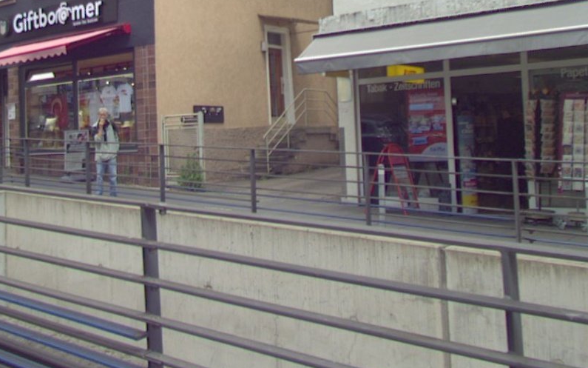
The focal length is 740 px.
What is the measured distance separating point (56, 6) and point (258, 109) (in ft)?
18.5

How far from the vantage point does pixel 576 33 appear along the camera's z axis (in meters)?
9.40

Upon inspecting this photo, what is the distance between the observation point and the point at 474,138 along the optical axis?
41.2 ft

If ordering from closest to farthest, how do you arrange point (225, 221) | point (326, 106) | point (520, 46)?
point (520, 46) < point (225, 221) < point (326, 106)

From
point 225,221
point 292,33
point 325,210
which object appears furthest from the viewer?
point 292,33

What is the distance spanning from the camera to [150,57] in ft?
51.2

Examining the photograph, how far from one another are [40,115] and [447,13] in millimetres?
11807

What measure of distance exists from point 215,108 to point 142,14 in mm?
2846

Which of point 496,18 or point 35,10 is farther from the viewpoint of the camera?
point 35,10

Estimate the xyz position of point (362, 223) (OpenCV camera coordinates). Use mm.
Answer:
(947, 537, 11133)

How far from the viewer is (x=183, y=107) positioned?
1628cm

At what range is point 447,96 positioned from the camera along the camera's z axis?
12227 mm

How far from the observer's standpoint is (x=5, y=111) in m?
19.7

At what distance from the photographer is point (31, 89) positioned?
727 inches

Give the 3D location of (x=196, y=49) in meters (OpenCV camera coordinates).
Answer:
(-2.22, -2.99, 16.64)

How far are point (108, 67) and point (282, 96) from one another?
4730mm

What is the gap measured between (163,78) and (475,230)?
7.76 meters

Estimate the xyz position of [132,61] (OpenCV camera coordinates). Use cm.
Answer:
(-401, -294, 1793)

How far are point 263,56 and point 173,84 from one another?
3.59 m

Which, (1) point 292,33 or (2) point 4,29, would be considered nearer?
(2) point 4,29

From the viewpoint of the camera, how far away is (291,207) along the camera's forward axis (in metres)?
13.0

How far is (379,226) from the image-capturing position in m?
10.8
